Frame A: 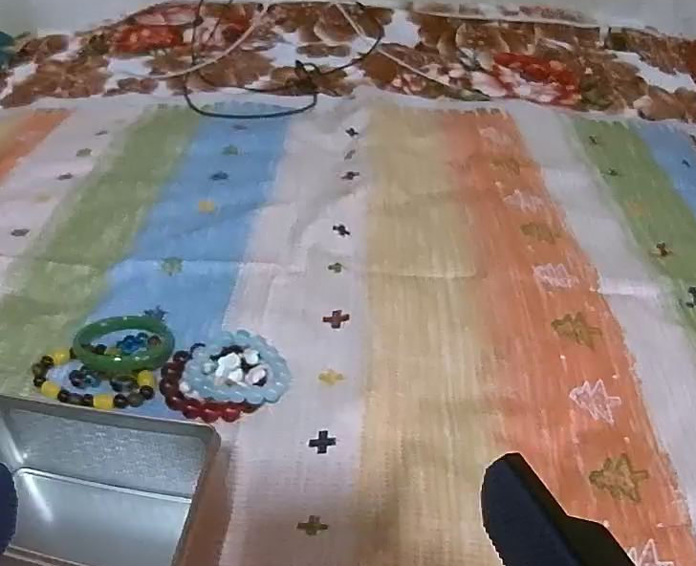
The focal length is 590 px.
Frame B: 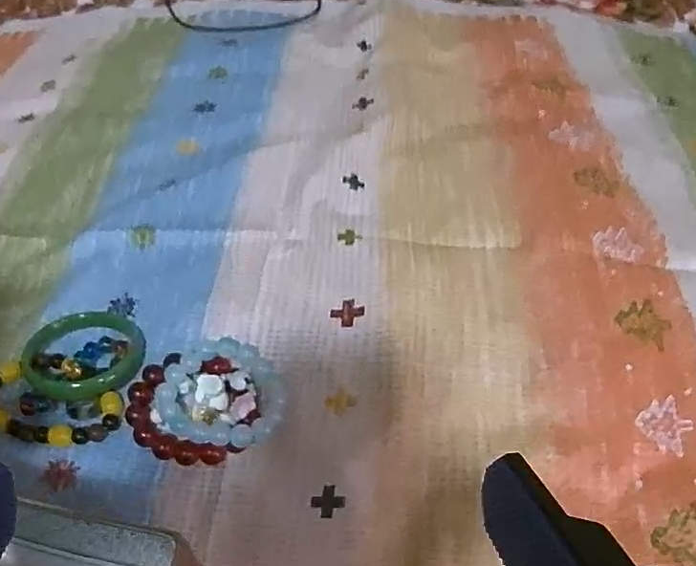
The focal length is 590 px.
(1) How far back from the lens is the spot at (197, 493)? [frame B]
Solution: ~0.269 m
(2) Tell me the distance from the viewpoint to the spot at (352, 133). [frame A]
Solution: ~0.704 m
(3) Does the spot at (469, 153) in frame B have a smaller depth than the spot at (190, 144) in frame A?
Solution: Yes
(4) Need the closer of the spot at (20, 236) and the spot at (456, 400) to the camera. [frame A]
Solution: The spot at (456, 400)
